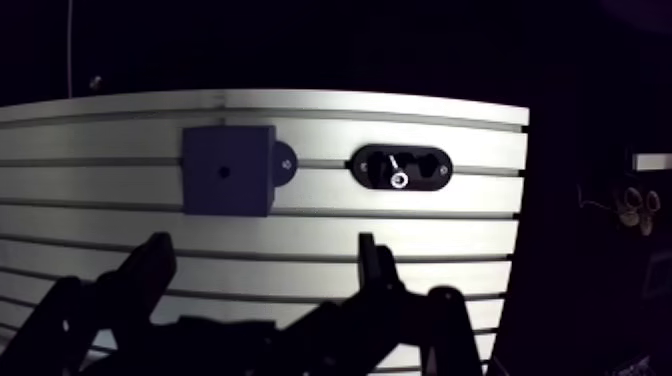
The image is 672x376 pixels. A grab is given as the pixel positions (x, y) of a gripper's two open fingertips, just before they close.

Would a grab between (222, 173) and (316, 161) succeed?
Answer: No

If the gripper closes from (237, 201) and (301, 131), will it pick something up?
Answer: No

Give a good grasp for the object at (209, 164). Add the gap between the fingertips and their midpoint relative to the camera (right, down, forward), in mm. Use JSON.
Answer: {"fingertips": [[187, 124], [280, 140]], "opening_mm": 89, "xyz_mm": [-89, -59, 333]}

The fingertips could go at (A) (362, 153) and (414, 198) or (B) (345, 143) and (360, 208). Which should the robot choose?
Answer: A

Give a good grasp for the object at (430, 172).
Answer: [[400, 199], [410, 140]]

